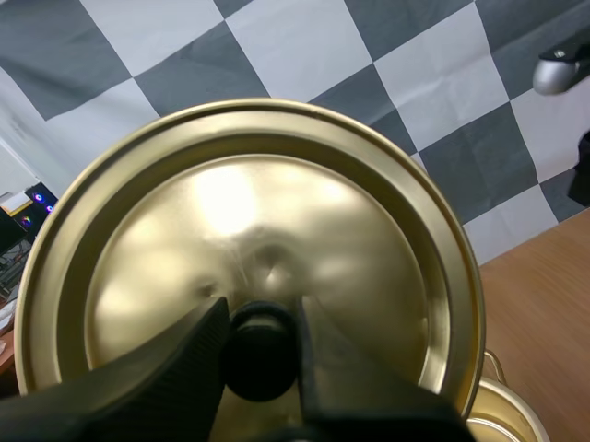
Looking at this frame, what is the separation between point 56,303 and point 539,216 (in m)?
0.693

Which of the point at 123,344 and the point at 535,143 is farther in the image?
the point at 535,143

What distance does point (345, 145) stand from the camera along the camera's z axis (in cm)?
14.5

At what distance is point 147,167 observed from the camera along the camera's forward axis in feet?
0.461

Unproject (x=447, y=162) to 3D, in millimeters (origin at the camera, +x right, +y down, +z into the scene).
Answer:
(238, -94, 583)

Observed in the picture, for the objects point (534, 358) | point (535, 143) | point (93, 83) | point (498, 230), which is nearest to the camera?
point (534, 358)

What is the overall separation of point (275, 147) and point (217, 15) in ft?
1.476

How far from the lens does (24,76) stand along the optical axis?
0.508 m

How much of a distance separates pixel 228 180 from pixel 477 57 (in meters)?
0.527

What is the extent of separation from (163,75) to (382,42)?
12.67 inches

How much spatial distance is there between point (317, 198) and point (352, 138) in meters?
0.028

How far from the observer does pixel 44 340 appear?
13.5 cm

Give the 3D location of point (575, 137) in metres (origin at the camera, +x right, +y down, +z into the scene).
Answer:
(0.433, -0.131, 0.561)

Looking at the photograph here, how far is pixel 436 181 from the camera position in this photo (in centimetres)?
59.4

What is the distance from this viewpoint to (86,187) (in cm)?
13.8

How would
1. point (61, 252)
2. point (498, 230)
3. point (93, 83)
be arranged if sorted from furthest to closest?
point (498, 230) > point (93, 83) > point (61, 252)

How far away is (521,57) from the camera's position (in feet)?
1.714

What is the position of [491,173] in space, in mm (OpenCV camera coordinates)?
(315, -77, 590)

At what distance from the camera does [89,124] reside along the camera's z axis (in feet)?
1.750

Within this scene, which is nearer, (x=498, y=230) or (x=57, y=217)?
(x=57, y=217)

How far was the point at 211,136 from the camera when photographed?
5.61 inches

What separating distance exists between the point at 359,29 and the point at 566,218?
46.9cm

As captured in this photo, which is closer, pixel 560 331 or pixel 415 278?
pixel 415 278
